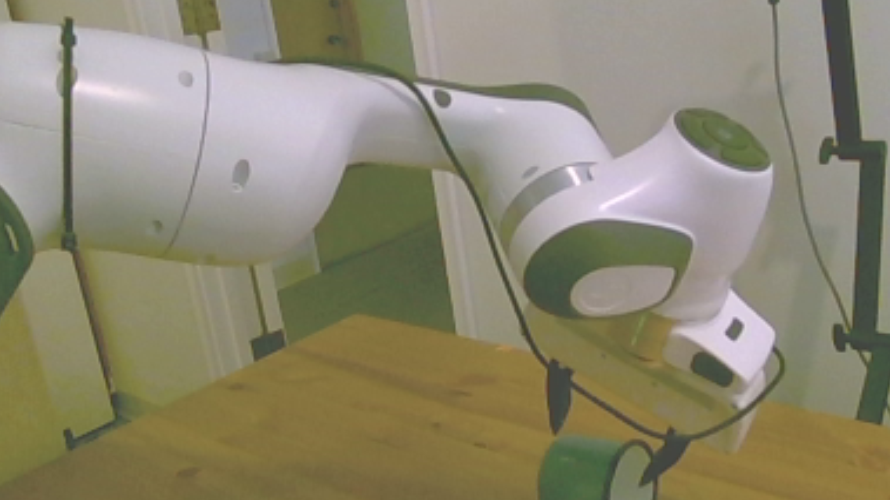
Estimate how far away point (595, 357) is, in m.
0.729
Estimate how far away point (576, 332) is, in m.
0.727
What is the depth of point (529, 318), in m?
0.748
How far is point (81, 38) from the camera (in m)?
0.413
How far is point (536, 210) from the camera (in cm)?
57.1
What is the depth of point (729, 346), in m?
0.649
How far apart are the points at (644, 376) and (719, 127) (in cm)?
22.0
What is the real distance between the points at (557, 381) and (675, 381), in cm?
11.7
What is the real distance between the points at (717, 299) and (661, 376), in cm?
9.5
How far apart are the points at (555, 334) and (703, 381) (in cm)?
12.9
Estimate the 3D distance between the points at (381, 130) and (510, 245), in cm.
10.9
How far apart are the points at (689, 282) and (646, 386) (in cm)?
13.1
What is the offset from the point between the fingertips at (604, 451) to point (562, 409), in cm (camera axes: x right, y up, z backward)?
-3.8, 4.0, 1.4
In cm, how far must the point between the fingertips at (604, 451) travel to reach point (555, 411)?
5.7
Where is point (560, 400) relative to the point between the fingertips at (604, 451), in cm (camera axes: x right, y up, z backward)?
-4.0, 4.9, 1.8
